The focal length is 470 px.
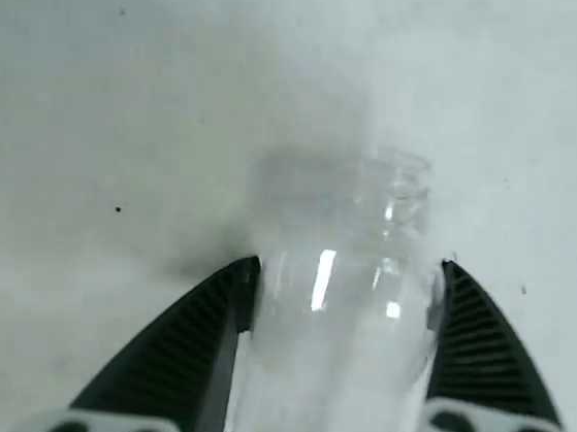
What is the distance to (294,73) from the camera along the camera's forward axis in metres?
0.117

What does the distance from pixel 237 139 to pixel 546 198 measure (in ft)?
0.316

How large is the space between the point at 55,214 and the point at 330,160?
7.2 cm

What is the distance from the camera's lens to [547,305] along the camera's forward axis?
0.522 feet

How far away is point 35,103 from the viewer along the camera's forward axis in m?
0.108

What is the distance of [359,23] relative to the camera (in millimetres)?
116

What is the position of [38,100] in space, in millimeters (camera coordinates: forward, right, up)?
(108, -57, 26)

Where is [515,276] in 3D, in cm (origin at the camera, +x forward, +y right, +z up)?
(15.2, 7.4, -2.0)

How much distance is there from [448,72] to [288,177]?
0.051 m

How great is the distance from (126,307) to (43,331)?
0.023m

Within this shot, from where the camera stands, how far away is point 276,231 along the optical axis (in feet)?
0.418

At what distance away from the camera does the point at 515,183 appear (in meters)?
0.140

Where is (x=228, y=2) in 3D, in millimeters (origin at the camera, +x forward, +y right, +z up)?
(107, -14, 49)

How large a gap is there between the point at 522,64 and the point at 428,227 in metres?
0.051

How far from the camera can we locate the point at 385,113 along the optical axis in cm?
12.5

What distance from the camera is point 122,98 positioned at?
111 mm

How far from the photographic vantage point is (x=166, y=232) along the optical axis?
0.125 m

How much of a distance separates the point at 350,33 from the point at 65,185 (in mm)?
79
